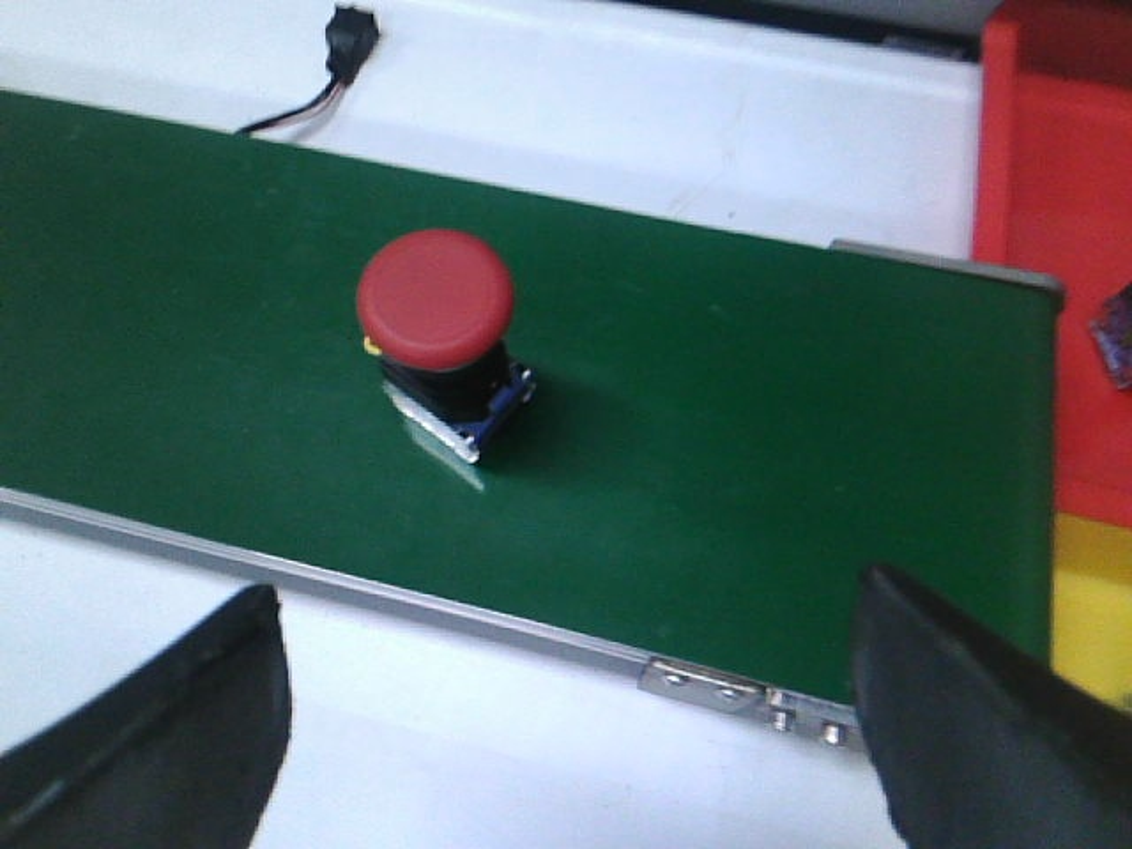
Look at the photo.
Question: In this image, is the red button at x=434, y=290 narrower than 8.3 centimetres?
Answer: Yes.

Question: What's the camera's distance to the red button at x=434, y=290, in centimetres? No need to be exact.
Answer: 21 centimetres.

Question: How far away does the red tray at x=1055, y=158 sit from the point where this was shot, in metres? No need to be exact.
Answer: 0.38 metres.

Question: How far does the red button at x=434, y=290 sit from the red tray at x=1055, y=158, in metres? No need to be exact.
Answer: 0.31 metres.

